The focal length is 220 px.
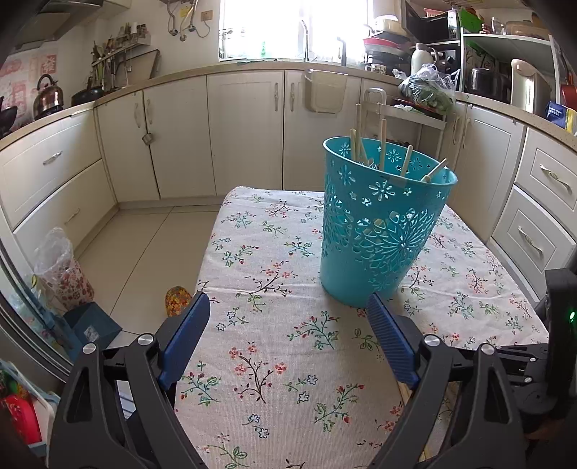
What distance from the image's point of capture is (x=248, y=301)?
23.3 cm

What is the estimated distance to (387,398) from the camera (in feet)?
0.468

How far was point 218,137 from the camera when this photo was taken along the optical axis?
3.283 ft

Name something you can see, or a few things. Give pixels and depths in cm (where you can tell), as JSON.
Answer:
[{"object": "flowered tablecloth", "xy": [273, 360], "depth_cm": 17.9}, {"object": "blue box", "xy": [92, 323]}, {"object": "colourful ball", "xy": [177, 299], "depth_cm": 58.4}, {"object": "plastic bag", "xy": [61, 267]}, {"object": "teal perforated basket", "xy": [382, 227], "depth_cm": 16.0}]

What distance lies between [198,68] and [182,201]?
757 millimetres

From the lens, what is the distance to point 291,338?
0.656 ft

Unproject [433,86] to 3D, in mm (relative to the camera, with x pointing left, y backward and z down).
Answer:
(-617, -624, -626)

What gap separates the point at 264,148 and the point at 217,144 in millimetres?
245

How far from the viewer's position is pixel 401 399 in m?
0.139

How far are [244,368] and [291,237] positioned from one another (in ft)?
0.658

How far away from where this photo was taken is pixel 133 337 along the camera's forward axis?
0.563 meters

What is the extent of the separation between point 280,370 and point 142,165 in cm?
130.5

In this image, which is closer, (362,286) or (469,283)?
(362,286)

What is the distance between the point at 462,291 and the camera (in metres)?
0.238

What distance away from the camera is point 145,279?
30.66 inches

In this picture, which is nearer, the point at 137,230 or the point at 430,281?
the point at 430,281

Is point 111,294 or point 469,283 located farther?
point 111,294

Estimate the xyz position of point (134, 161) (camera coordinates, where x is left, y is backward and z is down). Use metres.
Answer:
(0.881, -1.012, -0.424)
